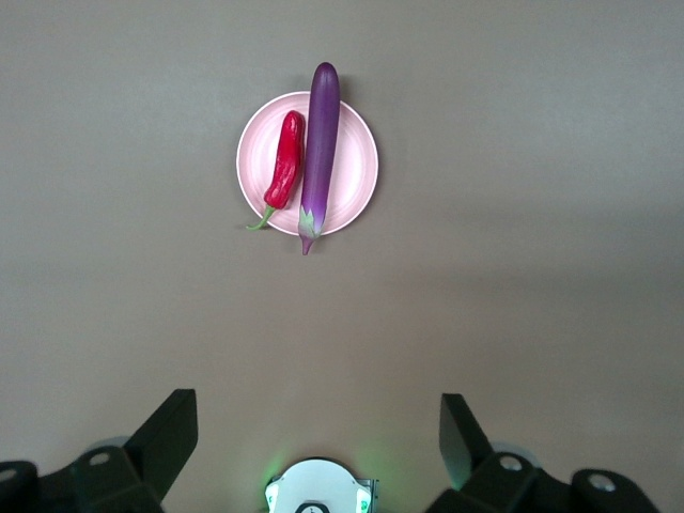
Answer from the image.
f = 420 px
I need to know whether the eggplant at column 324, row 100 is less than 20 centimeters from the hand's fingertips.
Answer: no
